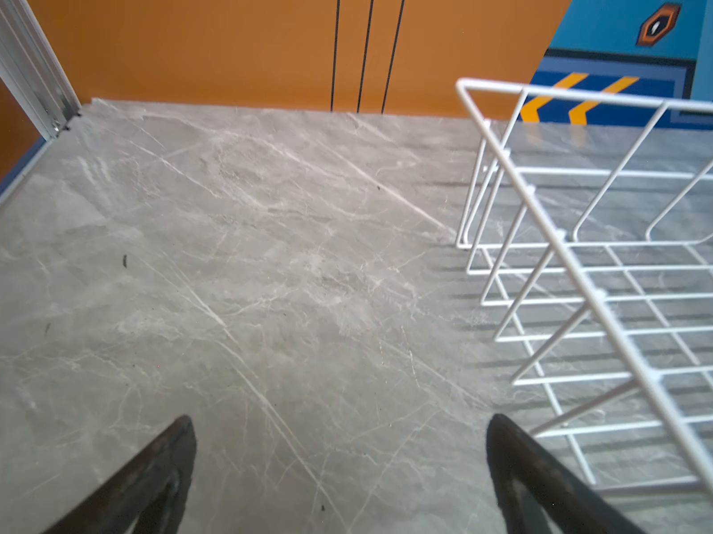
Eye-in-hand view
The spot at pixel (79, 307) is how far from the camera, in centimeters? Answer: 19.4 cm
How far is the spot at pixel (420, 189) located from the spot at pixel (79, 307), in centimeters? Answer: 30.0 cm
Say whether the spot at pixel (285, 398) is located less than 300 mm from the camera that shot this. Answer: yes
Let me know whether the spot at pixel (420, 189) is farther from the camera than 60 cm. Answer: no
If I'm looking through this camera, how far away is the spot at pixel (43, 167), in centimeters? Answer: 26.3 cm
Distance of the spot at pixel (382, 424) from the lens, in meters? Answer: 0.180 m
